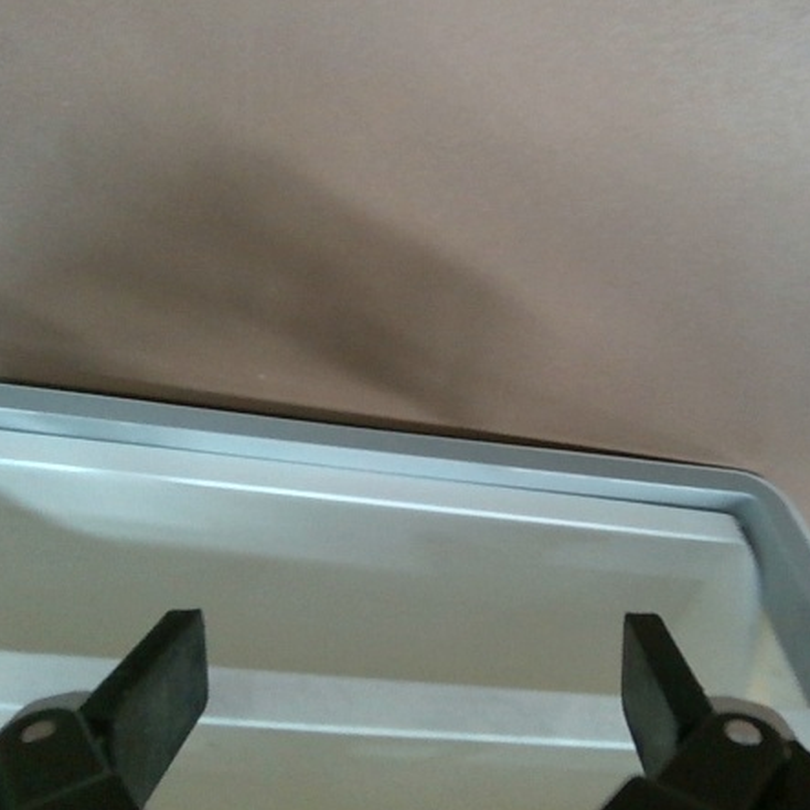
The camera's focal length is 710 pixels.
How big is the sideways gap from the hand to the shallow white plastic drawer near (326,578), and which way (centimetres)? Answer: left by 3.2 centimeters
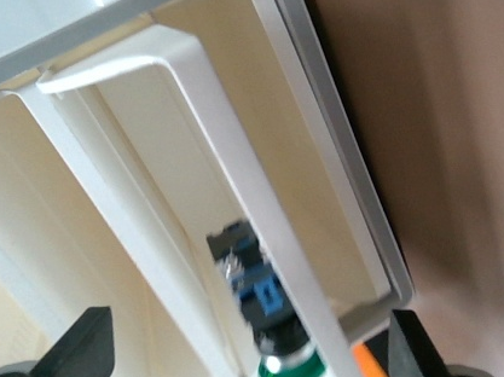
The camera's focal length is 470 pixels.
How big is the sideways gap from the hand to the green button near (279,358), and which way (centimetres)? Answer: right by 1.0 centimeters
